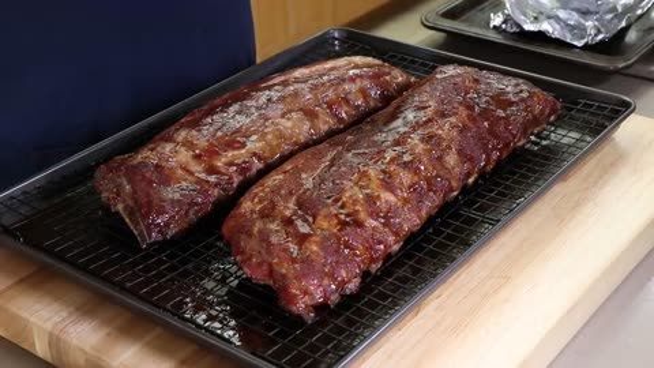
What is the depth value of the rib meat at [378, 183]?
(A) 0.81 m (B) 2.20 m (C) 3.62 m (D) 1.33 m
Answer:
(D) 1.33 m
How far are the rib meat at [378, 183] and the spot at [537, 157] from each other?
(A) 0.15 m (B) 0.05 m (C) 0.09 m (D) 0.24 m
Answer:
(D) 0.24 m
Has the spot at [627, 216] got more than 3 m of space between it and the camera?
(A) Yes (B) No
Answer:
(B) No
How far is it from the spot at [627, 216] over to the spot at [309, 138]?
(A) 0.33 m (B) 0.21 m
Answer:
(A) 0.33 m
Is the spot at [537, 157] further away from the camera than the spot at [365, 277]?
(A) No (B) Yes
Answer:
(B) Yes
